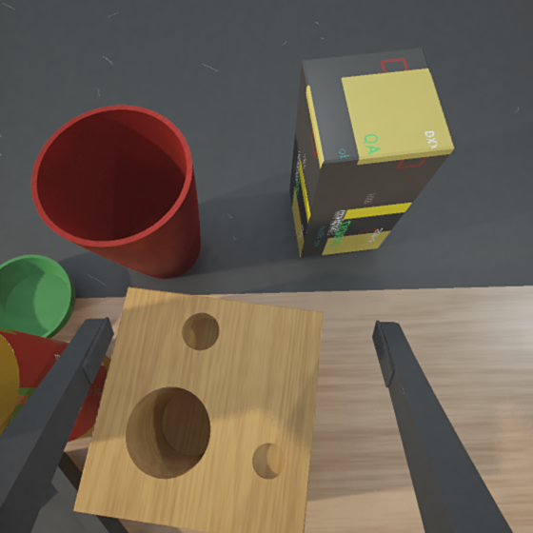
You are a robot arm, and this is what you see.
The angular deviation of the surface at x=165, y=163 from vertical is 7°.
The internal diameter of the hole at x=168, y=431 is 3.4 cm.
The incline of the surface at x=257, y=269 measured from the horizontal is 0°.
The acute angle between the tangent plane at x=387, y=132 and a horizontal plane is 0°.
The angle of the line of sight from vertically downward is 17°.
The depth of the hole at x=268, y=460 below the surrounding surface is 0.3 cm.
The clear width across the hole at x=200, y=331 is 1.6 cm.
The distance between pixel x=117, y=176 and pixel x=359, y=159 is 12.5 cm.
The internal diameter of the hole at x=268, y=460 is 1.3 cm.
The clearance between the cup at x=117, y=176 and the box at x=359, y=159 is 4.8 cm.
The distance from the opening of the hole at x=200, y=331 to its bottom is 1.5 cm.
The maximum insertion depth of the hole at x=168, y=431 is 5.4 cm.
